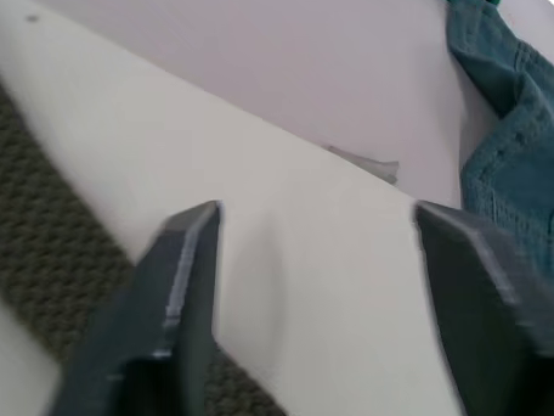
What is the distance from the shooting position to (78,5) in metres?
0.159

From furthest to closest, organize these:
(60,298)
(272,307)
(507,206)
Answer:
1. (507,206)
2. (272,307)
3. (60,298)

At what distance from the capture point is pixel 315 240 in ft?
0.543

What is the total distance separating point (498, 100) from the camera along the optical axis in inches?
11.76

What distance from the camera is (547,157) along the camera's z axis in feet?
0.871

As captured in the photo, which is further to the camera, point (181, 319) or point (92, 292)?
point (92, 292)

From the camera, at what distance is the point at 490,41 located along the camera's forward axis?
33.3 cm

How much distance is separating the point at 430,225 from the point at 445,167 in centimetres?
16.2

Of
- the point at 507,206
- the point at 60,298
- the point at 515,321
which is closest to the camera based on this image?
the point at 515,321

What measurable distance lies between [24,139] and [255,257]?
7.1 centimetres

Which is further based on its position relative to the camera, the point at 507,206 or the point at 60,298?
the point at 507,206

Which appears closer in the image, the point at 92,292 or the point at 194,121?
the point at 92,292

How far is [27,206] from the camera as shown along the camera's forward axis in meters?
0.113

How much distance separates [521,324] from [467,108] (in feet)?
0.819

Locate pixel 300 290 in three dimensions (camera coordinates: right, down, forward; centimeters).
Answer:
(0.7, 2.5, 15.2)

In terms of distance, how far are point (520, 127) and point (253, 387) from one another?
22.3cm

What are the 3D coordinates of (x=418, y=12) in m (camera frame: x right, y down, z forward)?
(0.093, -0.129, 0.312)

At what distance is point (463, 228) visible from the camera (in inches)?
3.13

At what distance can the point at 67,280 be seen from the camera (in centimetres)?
11.1

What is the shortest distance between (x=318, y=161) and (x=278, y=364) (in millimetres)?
82

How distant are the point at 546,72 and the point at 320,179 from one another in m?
0.269

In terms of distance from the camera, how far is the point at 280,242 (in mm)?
157

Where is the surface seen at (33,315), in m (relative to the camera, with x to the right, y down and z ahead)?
(-0.054, 0.024, 0.107)
